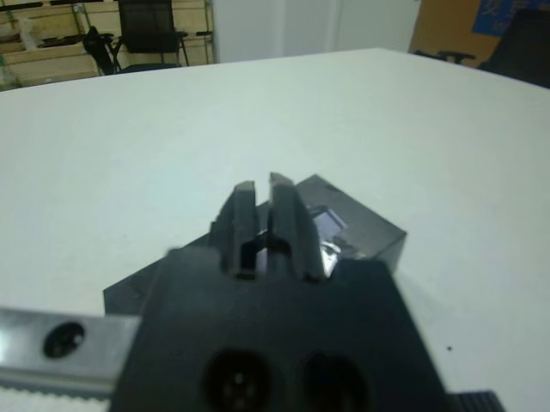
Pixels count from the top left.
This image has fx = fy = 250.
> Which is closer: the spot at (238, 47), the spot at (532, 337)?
The spot at (532, 337).
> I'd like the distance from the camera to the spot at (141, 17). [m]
About 1.92 meters.
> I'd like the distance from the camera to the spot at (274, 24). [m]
About 2.05 meters.
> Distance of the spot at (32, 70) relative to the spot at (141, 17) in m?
About 1.00 meters.
